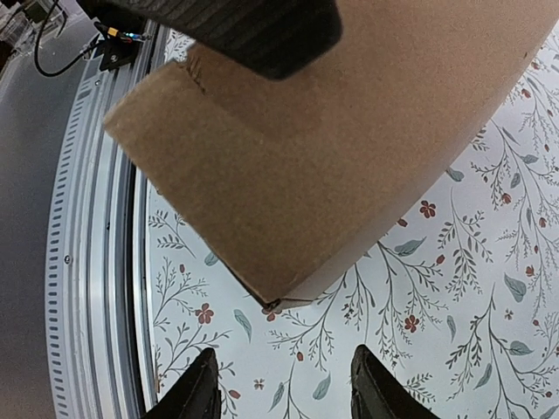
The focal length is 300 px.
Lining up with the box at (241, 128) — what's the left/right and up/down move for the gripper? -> 0.4 inches to the left; 3.0 inches up
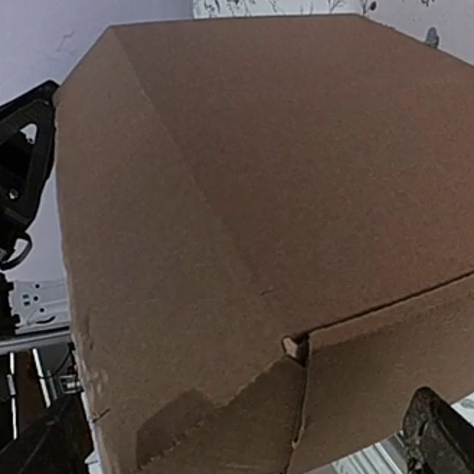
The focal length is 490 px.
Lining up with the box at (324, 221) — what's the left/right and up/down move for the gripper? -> 0.8 inches to the right; 0.9 inches up
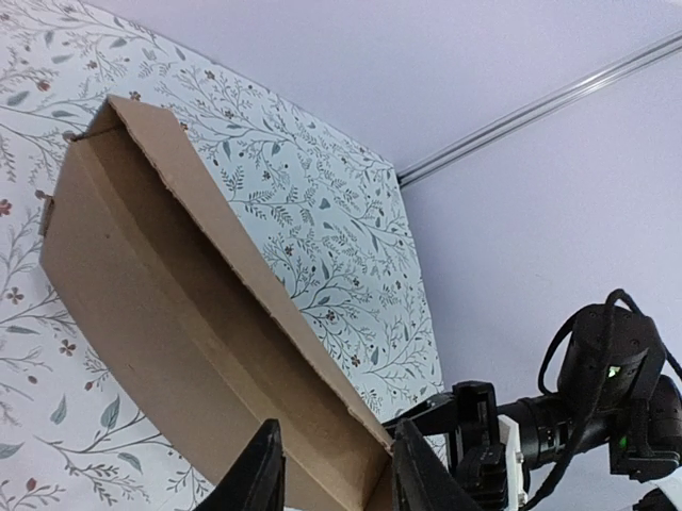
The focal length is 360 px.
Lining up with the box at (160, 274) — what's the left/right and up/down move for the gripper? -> 3.4 inches to the left; 0.3 inches up
